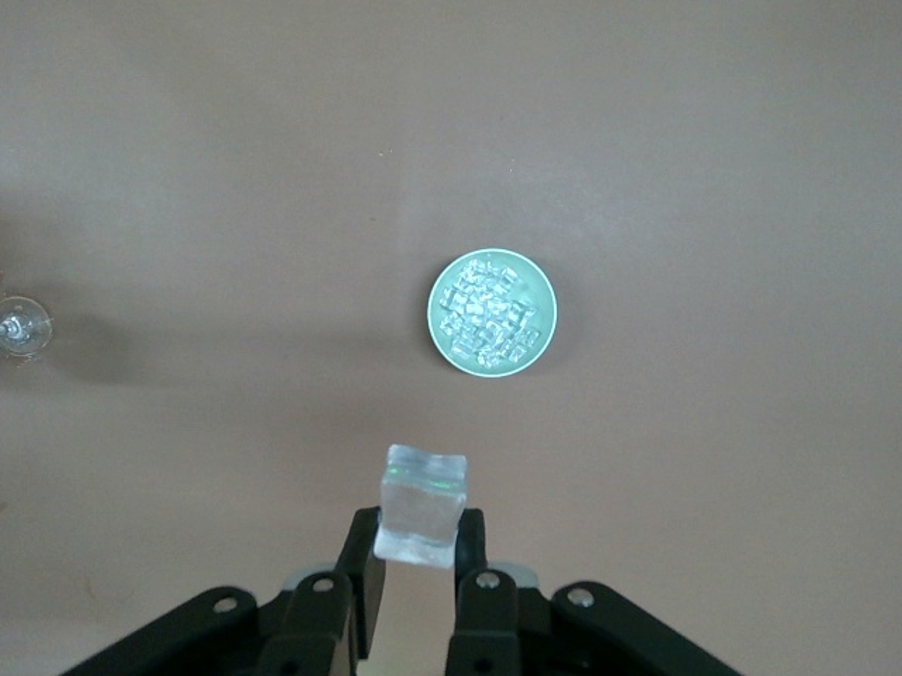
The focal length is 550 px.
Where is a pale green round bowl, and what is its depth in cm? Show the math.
Position in the image: (533, 292)
Opposite edges: (427, 312), (555, 312)
Size in the image = 555 − 427 = 128 px
Physical size ≈ 13.6 cm
Depth = focal length × physical size / size in the image = 550 × 13.6 / 128 = 58.4 cm
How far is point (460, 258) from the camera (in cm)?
55.8
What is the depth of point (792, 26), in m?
0.57
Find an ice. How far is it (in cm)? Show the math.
Position in the image: (424, 485)
Opposite edges: (412, 562), (430, 453)
Size in the image = √((430 − 412)² + (562 − 453)²) = 110 px
Physical size ≈ 3.0 cm
Depth = focal length × physical size / size in the image = 550 × 3.0 / 110 = 15.0 cm
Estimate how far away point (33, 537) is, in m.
0.66
